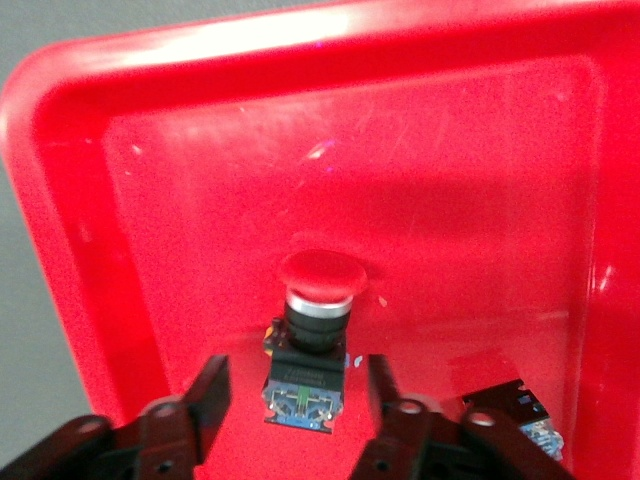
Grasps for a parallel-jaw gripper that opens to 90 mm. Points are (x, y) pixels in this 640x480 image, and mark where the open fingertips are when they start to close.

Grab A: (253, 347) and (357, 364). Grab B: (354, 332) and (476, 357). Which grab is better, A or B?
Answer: A

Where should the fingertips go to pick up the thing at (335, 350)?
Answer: [[247, 317], [369, 342]]

